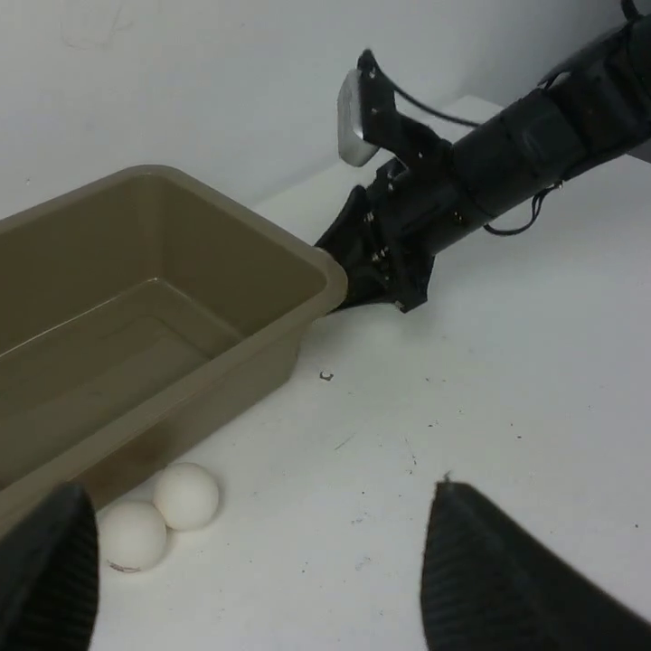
Suppose a gap were cut just big enough for the ball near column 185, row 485 to drop through. Could the rectangular taupe plastic bin near column 41, row 355 be dropped through it? Answer in JSON. -> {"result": "no"}
Standing equally far from each, which of the ball or the rectangular taupe plastic bin near column 41, row 355 would call for the longer focal length to fill the shot? Answer in JSON. -> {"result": "the ball"}
